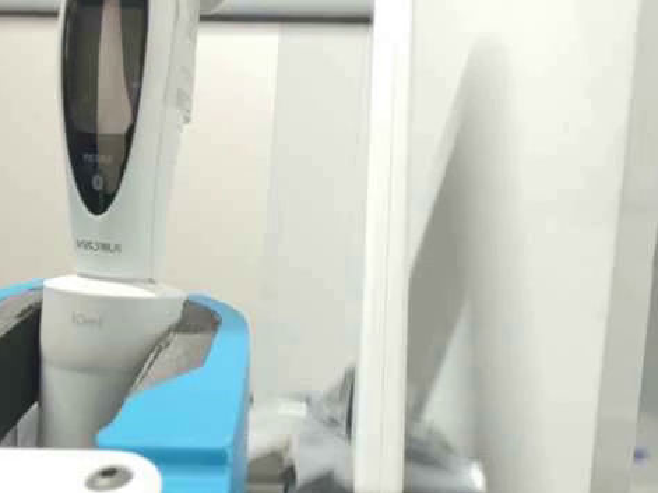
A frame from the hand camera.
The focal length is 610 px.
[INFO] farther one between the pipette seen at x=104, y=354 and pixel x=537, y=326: Pixel x=537, y=326.
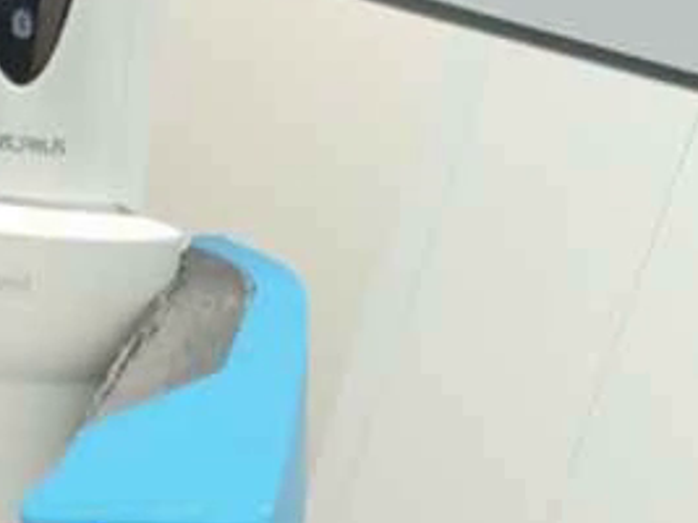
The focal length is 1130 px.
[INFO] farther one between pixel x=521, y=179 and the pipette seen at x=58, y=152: Pixel x=521, y=179.
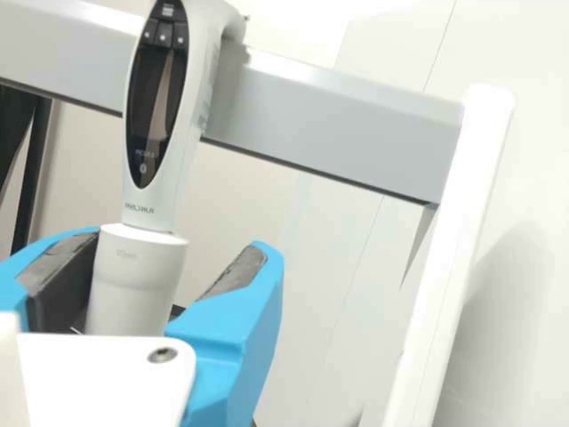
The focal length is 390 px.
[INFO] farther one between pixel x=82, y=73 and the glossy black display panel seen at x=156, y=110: Pixel x=82, y=73.
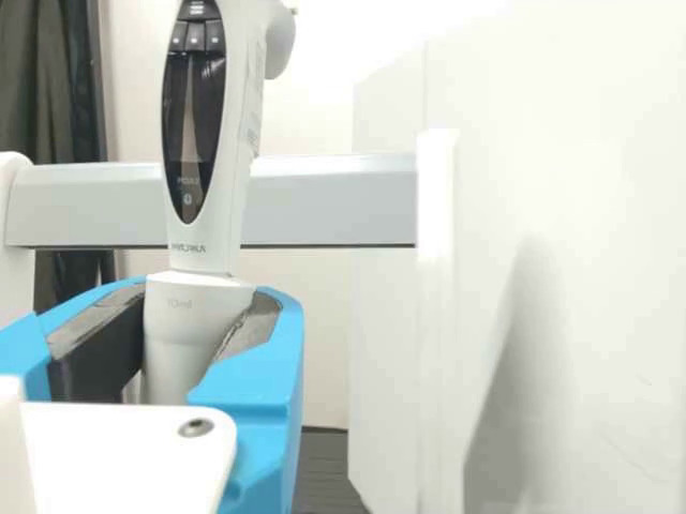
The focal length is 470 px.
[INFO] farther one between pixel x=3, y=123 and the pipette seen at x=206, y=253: Pixel x=3, y=123.
